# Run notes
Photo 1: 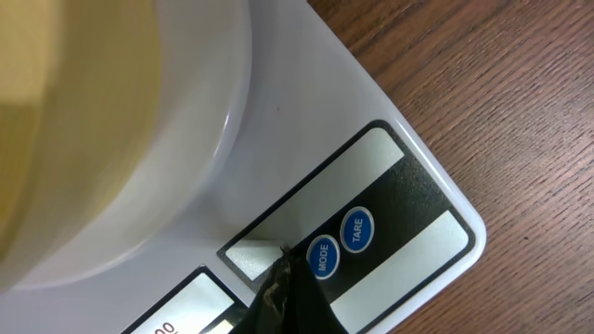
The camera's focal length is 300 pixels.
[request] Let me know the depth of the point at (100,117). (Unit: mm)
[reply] 79 mm
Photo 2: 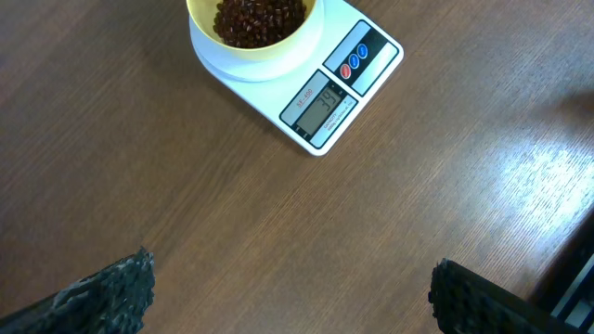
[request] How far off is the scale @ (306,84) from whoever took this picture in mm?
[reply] 317 mm
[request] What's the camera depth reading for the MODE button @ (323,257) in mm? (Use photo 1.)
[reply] 100 mm
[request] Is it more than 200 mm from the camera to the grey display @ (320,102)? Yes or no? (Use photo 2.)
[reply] yes
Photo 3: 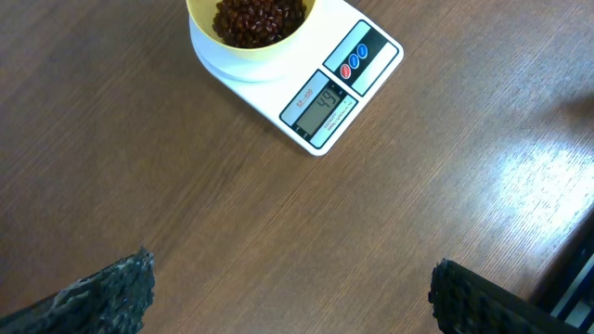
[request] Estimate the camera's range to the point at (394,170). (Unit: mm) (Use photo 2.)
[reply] 323 mm
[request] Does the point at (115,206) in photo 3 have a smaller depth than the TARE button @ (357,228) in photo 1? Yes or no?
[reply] no
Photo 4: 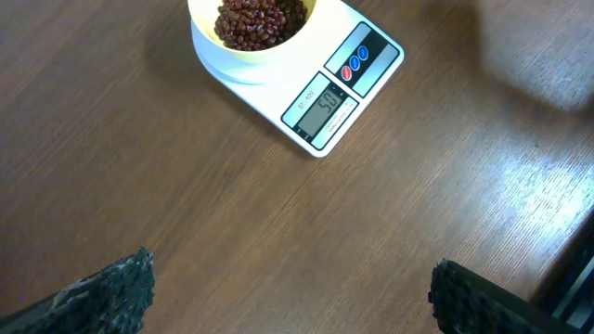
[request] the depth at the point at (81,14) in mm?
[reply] 371 mm
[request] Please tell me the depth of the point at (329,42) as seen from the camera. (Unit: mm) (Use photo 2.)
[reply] 321 mm
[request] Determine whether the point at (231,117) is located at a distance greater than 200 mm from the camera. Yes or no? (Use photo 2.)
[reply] yes
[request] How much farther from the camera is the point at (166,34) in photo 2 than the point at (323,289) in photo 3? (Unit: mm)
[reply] 47 mm
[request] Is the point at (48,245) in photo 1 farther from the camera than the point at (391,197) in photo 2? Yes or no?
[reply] no
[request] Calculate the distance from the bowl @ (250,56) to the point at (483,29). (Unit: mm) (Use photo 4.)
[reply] 271 mm
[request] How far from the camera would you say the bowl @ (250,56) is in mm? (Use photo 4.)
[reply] 268 mm
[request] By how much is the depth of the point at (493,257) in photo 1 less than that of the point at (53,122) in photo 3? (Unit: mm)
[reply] 233 mm
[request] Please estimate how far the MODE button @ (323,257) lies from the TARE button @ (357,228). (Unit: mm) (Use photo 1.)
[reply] 15 mm
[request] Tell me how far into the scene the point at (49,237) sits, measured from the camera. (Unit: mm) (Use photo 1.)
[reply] 84 mm
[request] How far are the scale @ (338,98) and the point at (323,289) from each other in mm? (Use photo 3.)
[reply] 201 mm
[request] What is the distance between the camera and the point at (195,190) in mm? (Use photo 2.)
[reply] 330 mm
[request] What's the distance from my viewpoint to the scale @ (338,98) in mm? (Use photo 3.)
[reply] 318 mm
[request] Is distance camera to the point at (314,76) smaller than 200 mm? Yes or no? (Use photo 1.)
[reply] yes
